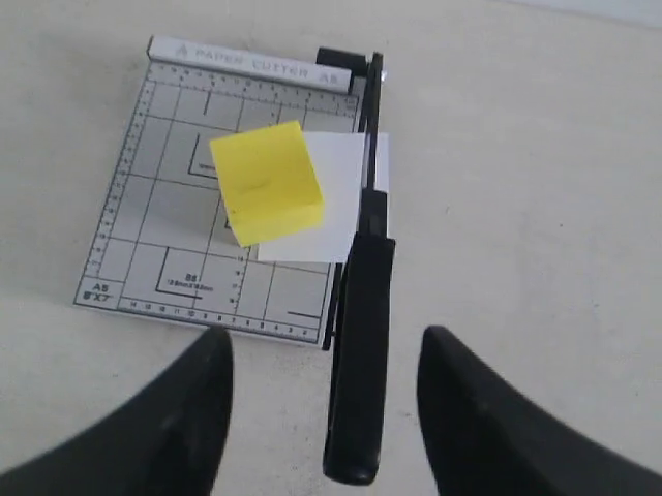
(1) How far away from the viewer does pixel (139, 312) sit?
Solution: 35.4 cm.
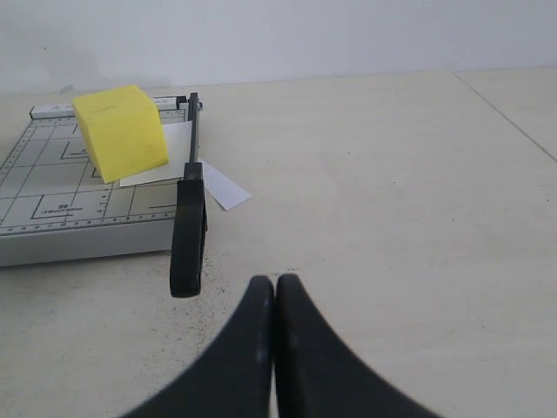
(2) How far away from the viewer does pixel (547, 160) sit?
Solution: 47.7 cm.
